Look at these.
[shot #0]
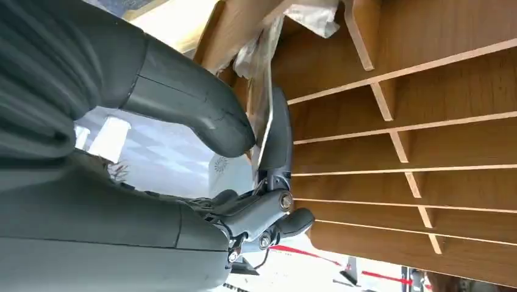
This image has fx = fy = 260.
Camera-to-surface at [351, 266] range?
366 centimeters
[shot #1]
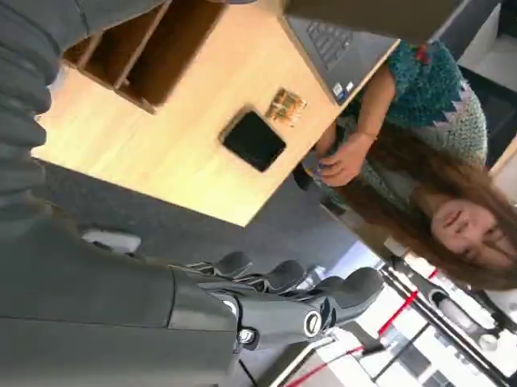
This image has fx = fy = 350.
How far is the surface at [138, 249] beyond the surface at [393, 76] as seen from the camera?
110 centimeters
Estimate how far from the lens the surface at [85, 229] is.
154 centimeters
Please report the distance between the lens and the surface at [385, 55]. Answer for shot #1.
70 centimeters
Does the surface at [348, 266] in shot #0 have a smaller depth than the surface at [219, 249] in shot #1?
no
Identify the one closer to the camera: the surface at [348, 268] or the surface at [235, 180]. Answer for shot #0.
the surface at [235, 180]
